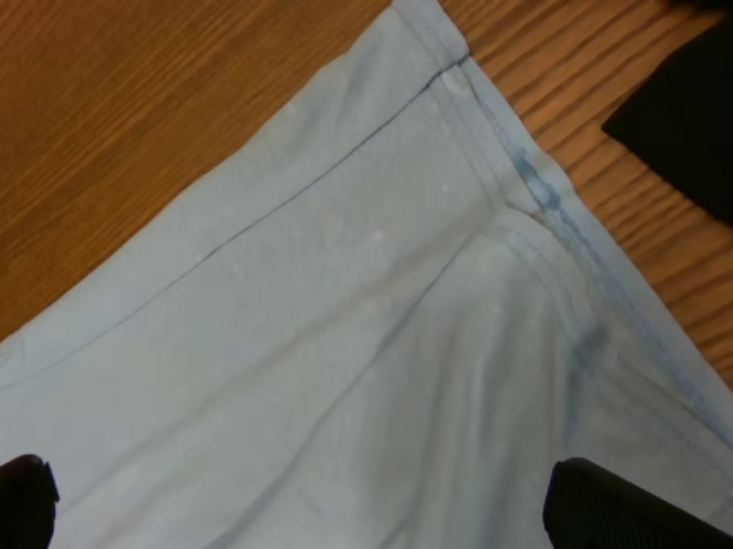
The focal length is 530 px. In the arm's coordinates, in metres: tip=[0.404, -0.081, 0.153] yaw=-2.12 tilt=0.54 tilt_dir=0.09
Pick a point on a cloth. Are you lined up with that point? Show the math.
Cloth: pixel (302, 393)
Going straight down, the gripper lands at: (418, 366)
Error right in the image ≈ -0.058 m
Error up in the image ≈ -0.017 m
Image right, in the arm's axes = (cos(yaw), sin(yaw)) = (cos(-2.12), sin(-2.12)) = (-0.522, -0.853)
Image up, in the arm's axes = (-sin(yaw), cos(yaw)) = (0.853, -0.522)
Move = error right × image right + error up × image up = -0.058 × (-0.522, -0.853) + (-0.017) × (0.853, -0.522) = (0.016, 0.058) m
New position = tip + move = (0.404, -0.081) + (0.016, 0.058) = (0.420, -0.023) m
Length of the move = √(0.016² + 0.058²) = 0.060 m
Lined up (within 0.02 m)? 0.060 ≥ 0.02, so no
